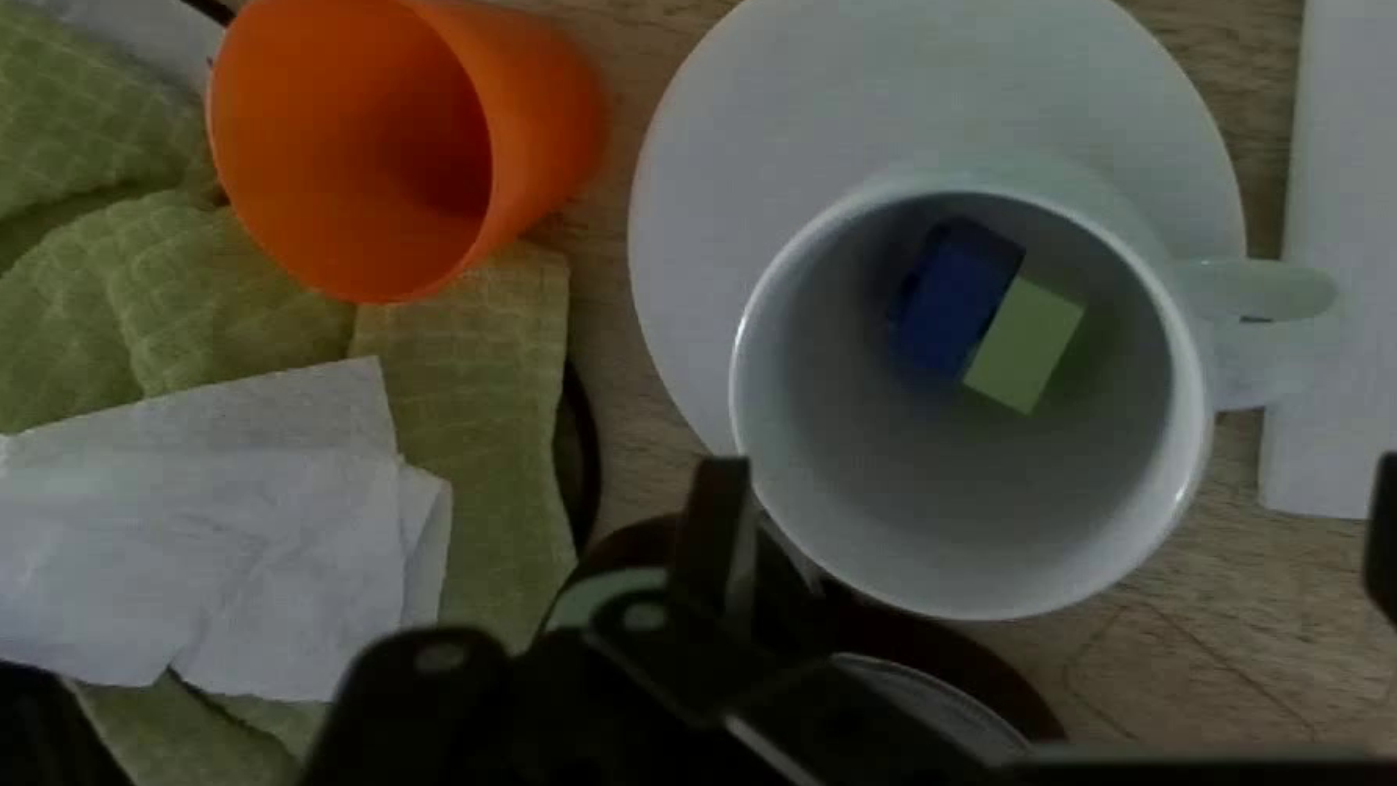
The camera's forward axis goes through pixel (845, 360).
Input: Determine the 3D coordinates of the dark-rimmed round vessel in the camera frame, defined as x right, y down, z forward, and express them in cm.
Output: (4.3, 9.6, 34.9)
Input: With axes x right, y down, z forward, give the vector in cm that goes from the camera to the cup.
Output: (2.9, 2.9, 27.6)
